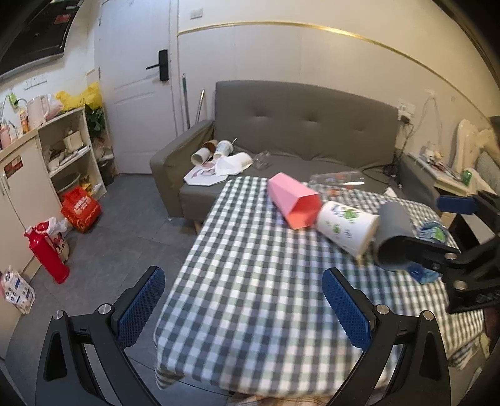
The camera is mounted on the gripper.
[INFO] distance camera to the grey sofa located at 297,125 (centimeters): 98.2
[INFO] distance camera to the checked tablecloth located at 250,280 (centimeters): 22.6
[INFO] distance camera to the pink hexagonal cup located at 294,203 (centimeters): 27.1
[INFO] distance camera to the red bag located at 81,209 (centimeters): 94.7
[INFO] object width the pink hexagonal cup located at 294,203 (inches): 2.4
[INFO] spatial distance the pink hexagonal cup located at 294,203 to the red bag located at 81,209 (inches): 52.6
